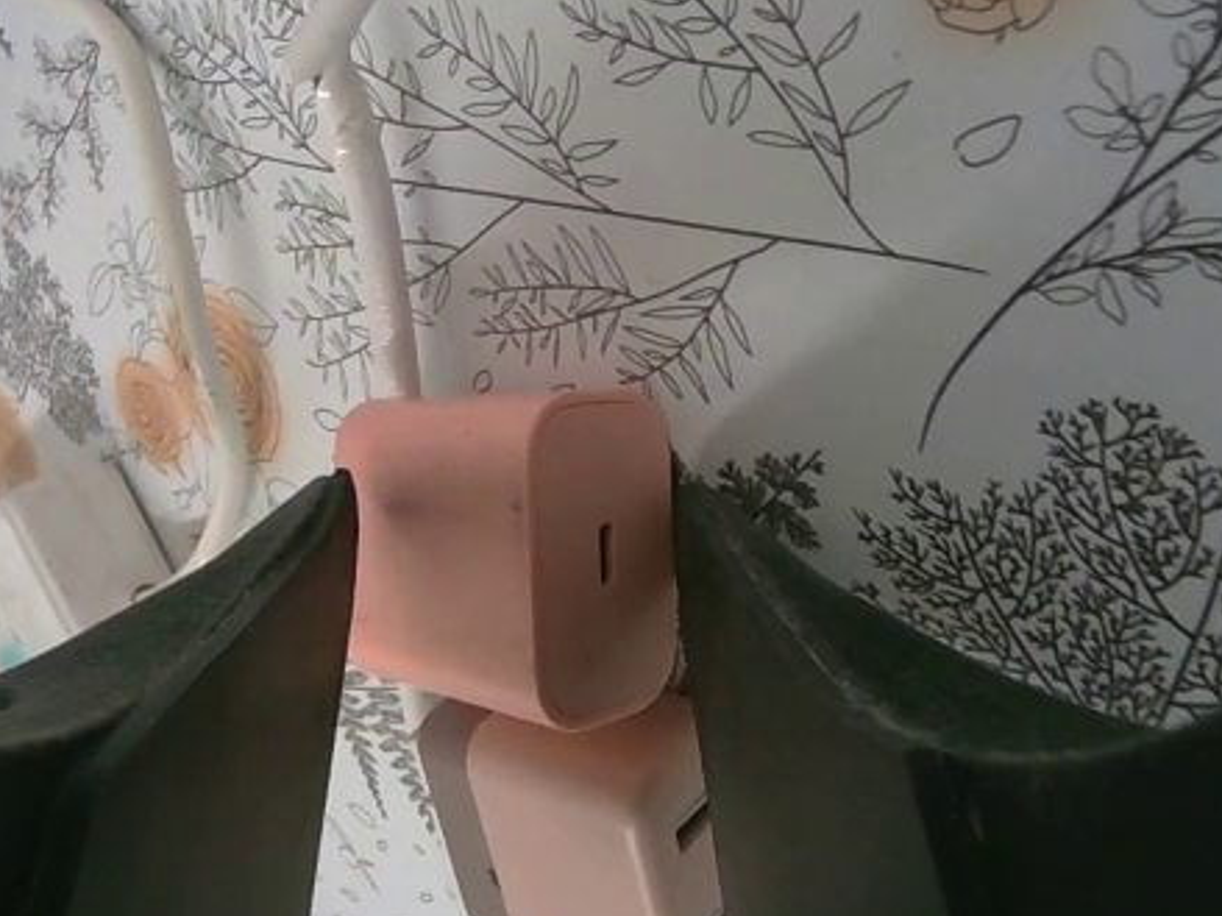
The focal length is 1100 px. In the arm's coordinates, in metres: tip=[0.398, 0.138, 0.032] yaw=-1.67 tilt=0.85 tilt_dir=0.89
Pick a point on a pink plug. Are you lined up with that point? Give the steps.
Pink plug: pixel (510, 555)
Spot straight below the gripper: (516, 509)
Offset right in the picture ≈ 0.010 m
Offset up in the picture ≈ 0.002 m
Picture right, in the arm's axes = (cos(yaw), sin(yaw)) = (cos(-1.67), sin(-1.67)) = (-0.099, -0.995)
Picture up, in the arm's axes = (-sin(yaw), cos(yaw)) = (0.995, -0.099)
Move = offset right × picture right + offset up × picture up = 0.010 × (-0.099, -0.995) + 0.002 × (0.995, -0.099) = (0.001, -0.010) m
New position = tip + move = (0.398, 0.138) + (0.001, -0.010) = (0.399, 0.128) m
Distance to move = √(0.001² + (-0.010)²) = 0.010 m
Lined up (within 0.02 m)? 0.010 < 0.02, so yes
